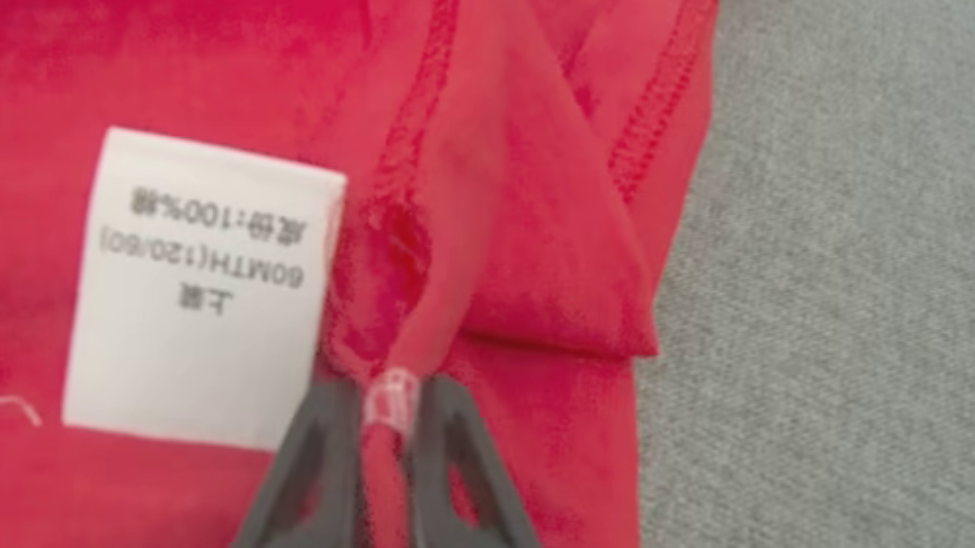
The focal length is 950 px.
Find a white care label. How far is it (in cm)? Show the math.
Pixel: (213, 217)
Endpoints: (174, 439), (225, 149)
Apparent span = √((225 - 174)² + (439 - 149)²) = 294 px
Physical span ≈ 3.3 cm
Distance = focal length · physical span / apparent span = 950 · 3.3 / 294 = 10.7 cm
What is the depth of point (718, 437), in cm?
13.4
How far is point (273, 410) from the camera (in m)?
0.108
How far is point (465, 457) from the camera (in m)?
0.095
